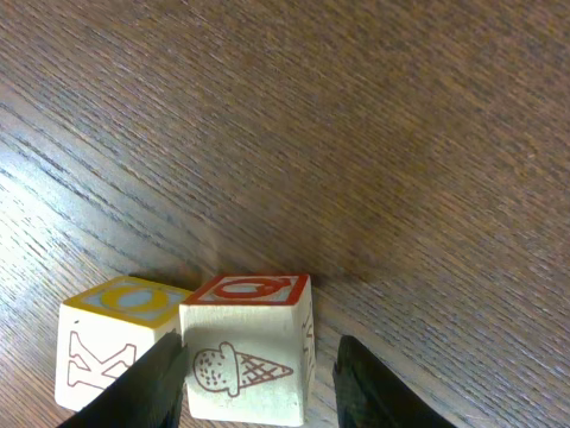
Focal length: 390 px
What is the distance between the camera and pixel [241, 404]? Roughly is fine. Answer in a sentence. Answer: The camera sees pixel [241, 404] at a depth of 9 cm.
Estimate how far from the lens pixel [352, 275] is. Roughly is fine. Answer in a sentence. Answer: Pixel [352, 275] is at a depth of 12 cm.
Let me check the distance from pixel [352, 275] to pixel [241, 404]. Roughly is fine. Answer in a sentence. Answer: Taking depth into account, pixel [352, 275] and pixel [241, 404] are 5 cm apart.
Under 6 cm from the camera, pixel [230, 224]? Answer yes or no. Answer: no
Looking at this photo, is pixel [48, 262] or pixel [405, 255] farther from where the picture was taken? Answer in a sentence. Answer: From the camera's viewpoint, the farther of pixel [48, 262] and pixel [405, 255] is pixel [48, 262].
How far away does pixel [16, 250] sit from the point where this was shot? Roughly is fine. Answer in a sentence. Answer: The camera's distance to pixel [16, 250] comes out to 14 cm.
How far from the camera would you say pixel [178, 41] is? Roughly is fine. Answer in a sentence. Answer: The camera is separated from pixel [178, 41] by 12 cm.
